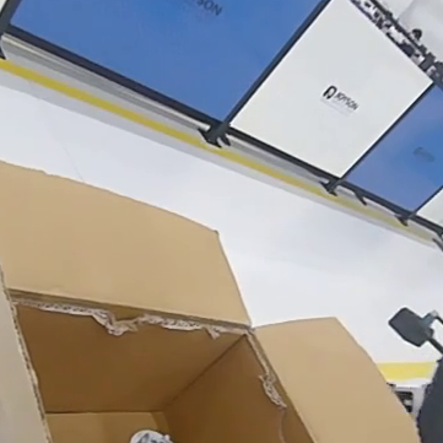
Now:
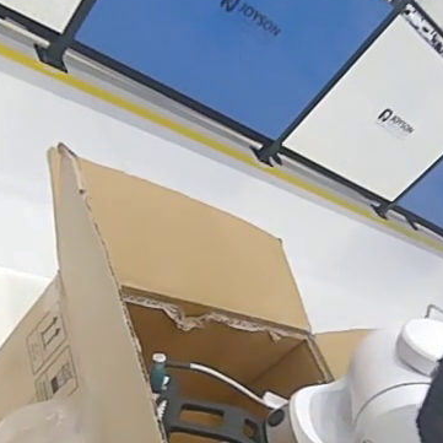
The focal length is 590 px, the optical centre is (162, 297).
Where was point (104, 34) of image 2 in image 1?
[39, 19]
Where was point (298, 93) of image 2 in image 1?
[243, 73]
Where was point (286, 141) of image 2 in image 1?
[233, 122]
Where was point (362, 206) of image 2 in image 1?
[311, 184]
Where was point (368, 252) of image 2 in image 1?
[319, 229]
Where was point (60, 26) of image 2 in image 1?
out of view
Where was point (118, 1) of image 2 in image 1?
out of view
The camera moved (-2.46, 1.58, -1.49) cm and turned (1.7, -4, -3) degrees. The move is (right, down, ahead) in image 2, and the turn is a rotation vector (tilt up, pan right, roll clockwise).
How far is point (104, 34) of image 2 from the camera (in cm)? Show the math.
In image 1: (39, 19)
Lens distortion: too large to triangulate
Depth ≈ 250.9 cm
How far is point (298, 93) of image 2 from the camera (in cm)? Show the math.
In image 1: (243, 73)
Lens distortion: small
Without the rotation = (243, 73) rotated by (-1.7, 4, 3) degrees = (296, 96)
Disparity in y = 96 - 93 = 3 px, too small to triangulate
Depth ≈ 311.0 cm
